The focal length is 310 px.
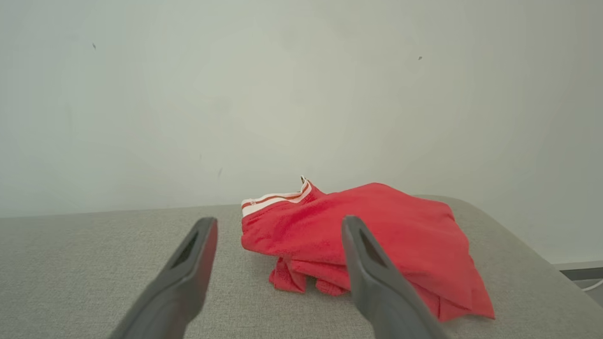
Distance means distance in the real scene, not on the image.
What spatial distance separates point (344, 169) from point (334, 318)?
1.269 ft

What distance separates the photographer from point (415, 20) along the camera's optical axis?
0.537m

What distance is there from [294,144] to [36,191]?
52.4 centimetres

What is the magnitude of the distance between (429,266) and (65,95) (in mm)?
628

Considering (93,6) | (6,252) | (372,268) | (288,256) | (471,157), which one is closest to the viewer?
(372,268)

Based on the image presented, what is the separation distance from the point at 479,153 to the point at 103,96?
2.328ft

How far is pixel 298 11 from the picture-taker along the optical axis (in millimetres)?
519

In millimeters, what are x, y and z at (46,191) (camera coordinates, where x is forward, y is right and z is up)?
(590, -509, -43)

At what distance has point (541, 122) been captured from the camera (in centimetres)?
61.5

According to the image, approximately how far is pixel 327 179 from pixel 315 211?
339mm

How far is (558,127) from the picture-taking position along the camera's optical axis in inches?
24.46

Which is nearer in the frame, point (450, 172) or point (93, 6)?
point (93, 6)

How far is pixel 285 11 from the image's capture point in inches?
20.38

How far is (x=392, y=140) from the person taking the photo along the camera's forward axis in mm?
607

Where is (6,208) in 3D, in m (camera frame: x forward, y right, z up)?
(0.595, -0.608, -0.079)

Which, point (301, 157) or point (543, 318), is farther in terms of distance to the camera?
point (301, 157)

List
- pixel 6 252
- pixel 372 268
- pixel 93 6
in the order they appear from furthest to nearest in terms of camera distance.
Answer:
pixel 93 6, pixel 6 252, pixel 372 268

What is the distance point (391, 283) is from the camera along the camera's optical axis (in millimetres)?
72

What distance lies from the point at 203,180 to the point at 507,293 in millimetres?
509

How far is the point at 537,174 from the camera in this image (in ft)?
2.150

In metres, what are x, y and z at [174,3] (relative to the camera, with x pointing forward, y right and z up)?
(0.501, -0.201, 0.263)

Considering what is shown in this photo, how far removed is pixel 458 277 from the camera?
0.840 ft
